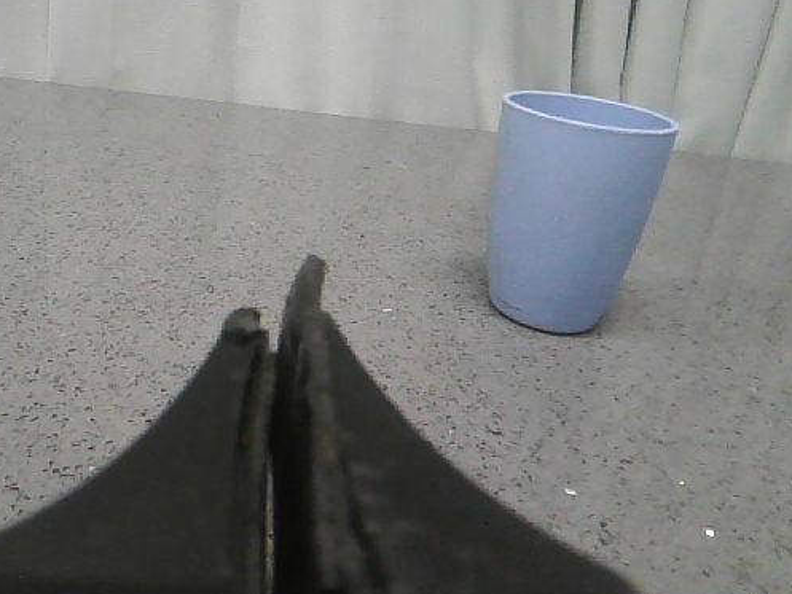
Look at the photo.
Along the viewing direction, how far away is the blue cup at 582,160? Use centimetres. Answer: 33.9 centimetres.
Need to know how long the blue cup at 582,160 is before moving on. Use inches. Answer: 4.7 inches.
